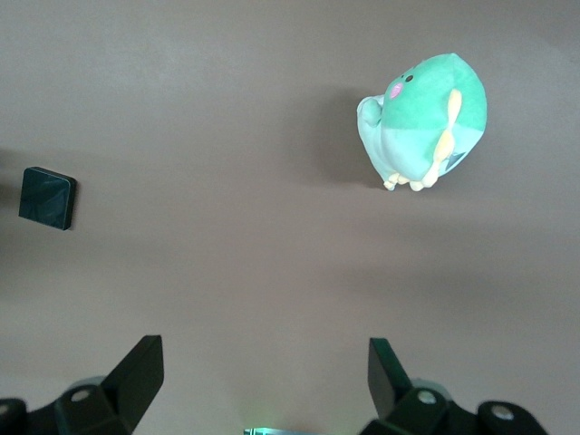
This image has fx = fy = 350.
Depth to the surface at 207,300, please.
58.3cm.
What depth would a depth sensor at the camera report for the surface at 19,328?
60.6cm.
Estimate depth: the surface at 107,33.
49.2cm.
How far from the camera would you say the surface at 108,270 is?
57.6cm.
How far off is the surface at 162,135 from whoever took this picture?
52.3cm.
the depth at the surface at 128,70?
50.2cm.
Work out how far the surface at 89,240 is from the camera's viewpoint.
56.5cm.
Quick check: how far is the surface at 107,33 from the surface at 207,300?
42.5cm.
